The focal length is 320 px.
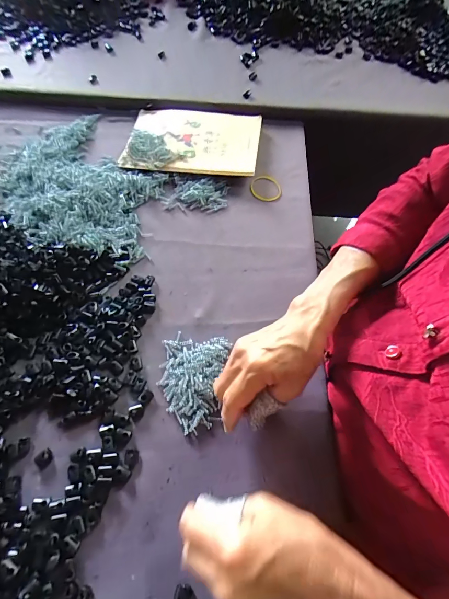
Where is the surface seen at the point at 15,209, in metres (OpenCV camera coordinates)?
(-0.289, -0.125, 0.435)

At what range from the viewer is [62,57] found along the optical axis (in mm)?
619

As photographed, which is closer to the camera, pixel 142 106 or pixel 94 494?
pixel 94 494

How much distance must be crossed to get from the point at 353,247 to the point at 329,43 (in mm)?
576

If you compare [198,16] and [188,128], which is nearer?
[188,128]

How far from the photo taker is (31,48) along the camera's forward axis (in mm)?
621

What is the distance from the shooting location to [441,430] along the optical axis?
0.211 meters

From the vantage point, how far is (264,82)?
22.77 inches

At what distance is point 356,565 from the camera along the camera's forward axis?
8.04 inches

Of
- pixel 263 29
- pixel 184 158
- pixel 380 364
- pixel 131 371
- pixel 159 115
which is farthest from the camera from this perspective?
pixel 263 29

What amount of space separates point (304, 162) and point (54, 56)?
544 mm

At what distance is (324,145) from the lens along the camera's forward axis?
0.603 metres

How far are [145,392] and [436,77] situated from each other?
0.747 metres

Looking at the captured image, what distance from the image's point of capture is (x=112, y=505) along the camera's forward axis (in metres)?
0.285

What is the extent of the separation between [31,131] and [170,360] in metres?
0.475

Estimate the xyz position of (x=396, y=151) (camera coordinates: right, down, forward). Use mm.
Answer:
(354, -304, 654)

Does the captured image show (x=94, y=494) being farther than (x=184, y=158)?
No

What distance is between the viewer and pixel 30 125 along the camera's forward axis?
0.536 m

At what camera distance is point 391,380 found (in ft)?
0.864

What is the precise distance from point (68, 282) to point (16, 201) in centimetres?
17.2

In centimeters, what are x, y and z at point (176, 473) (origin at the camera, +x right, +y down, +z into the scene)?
(-4.6, 16.7, 30.1)

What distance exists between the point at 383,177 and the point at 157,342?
64.1 cm

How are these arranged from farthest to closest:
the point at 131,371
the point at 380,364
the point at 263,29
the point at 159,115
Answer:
the point at 263,29 > the point at 159,115 > the point at 131,371 > the point at 380,364
